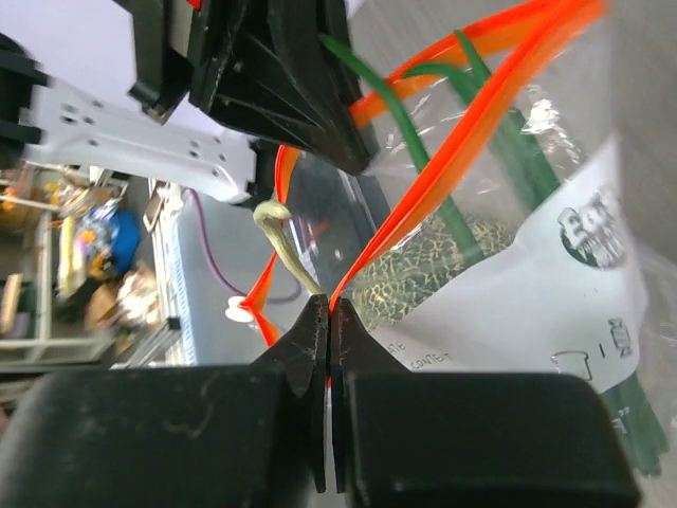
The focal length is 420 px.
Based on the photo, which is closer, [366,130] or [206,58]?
[206,58]

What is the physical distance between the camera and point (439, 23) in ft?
1.554

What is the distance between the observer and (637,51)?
33.1 cm

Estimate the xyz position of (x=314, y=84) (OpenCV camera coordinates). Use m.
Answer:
(-0.009, -0.061, 0.148)

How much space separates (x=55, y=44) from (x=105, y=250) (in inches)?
101.74

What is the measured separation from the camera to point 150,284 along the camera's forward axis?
209.5 centimetres

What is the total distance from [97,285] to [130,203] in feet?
2.113

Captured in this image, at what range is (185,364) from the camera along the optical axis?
2.613 ft

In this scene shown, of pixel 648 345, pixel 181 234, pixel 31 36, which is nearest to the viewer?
pixel 648 345

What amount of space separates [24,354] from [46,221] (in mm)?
1143

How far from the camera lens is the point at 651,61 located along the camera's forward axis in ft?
1.060

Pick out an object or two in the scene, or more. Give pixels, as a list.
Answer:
- zipper [444,159]

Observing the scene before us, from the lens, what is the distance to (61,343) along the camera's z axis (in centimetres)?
277.3

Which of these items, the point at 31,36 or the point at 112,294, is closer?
the point at 31,36

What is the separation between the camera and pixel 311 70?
0.142 m

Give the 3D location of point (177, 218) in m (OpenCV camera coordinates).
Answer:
(-0.359, -0.077, 0.910)

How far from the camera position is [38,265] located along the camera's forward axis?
3.127 m

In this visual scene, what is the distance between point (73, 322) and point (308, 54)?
348.8 cm
